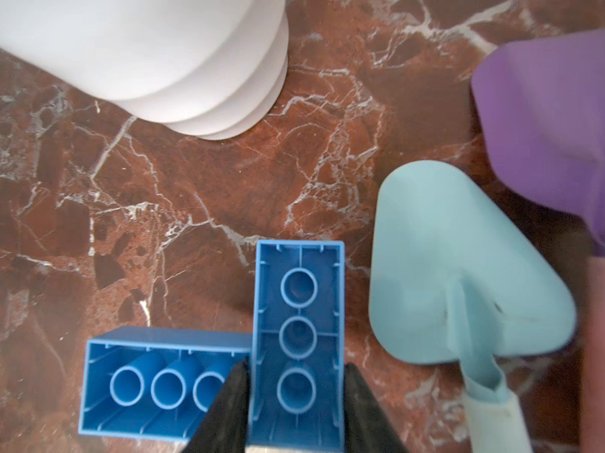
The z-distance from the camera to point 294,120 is 0.160m.
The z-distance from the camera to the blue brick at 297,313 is 0.095m.
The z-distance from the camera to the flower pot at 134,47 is 0.081m.
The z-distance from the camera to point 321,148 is 0.153m.
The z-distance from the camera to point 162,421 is 0.093m.
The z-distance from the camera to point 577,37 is 0.122m.
